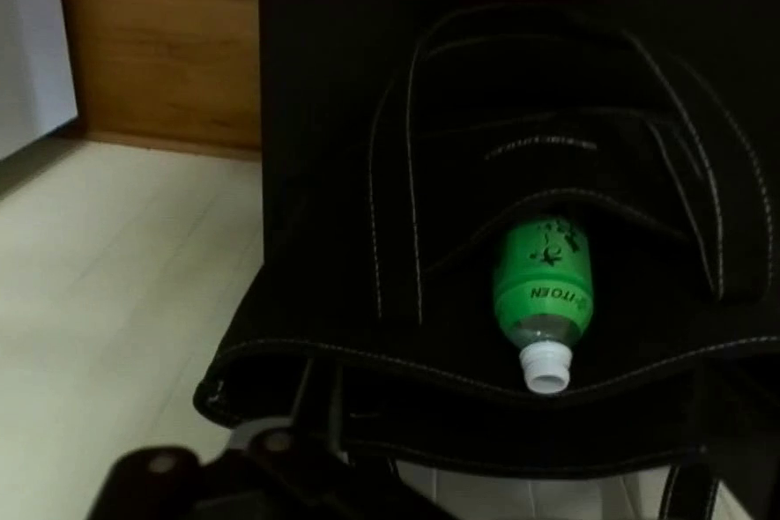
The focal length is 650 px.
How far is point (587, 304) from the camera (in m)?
0.415
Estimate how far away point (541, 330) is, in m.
0.407
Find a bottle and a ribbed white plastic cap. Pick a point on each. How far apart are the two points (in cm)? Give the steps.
Bottle: at (544, 273), depth ≈ 41.3 cm
Ribbed white plastic cap: at (547, 357), depth ≈ 39.8 cm
Difference across the image ≈ 5.2 cm
Depth difference = 41.3 - 39.8 = 1.5 cm
Distance = sqrt(difference across the image^2 + depth difference^2) = sqrt(5.2^2 + 1.5^2) = 5.4 cm
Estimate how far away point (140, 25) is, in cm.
104.8
